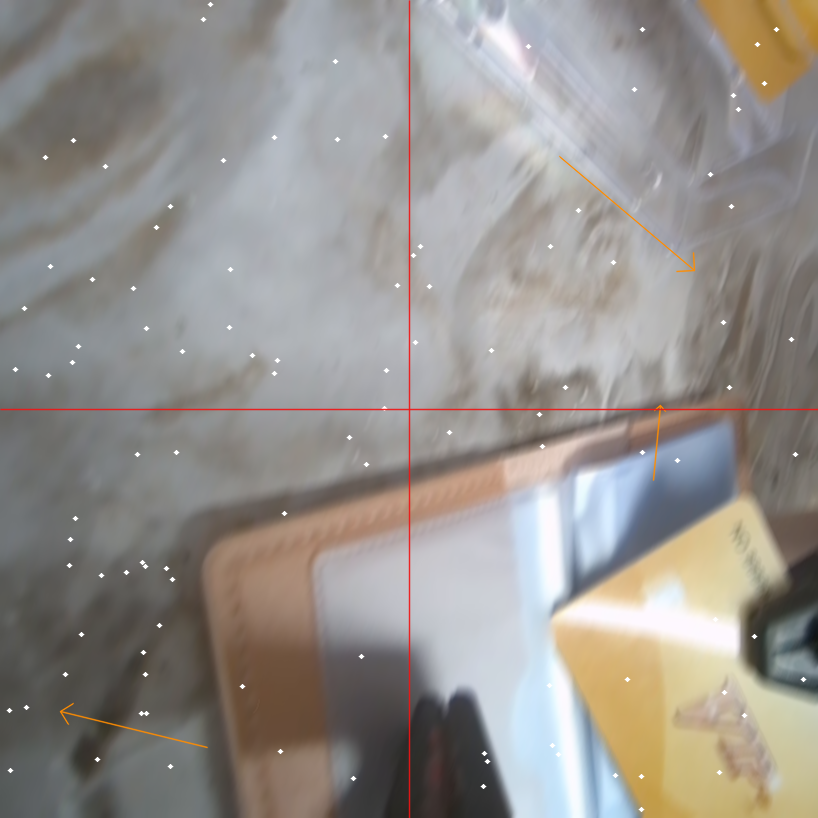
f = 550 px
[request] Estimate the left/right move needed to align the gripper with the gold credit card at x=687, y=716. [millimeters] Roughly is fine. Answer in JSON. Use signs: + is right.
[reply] {"right_mm": 57}
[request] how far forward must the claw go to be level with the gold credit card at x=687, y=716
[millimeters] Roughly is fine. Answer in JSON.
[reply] {"value_mm": 22}
